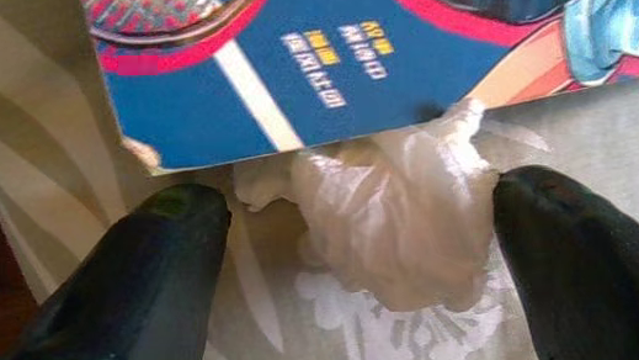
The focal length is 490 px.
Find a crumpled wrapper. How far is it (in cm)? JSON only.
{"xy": [392, 227], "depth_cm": 9.4}
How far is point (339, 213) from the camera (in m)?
0.093
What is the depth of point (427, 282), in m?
0.098
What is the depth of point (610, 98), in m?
0.126
